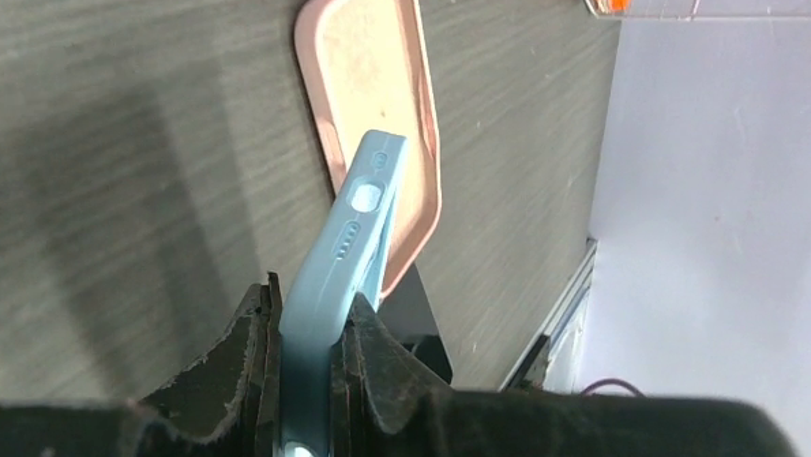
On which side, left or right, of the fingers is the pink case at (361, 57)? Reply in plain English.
I'm going with right.
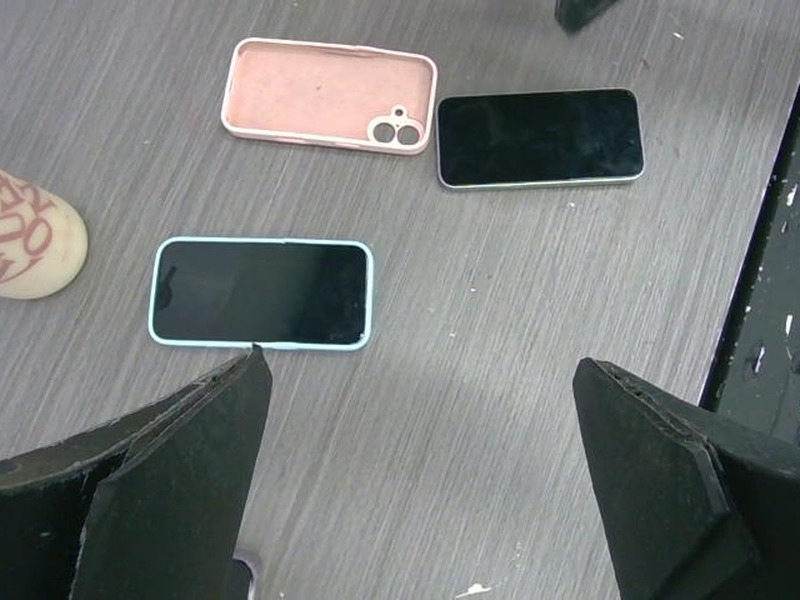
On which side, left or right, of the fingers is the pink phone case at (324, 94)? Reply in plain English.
I'm going with left.
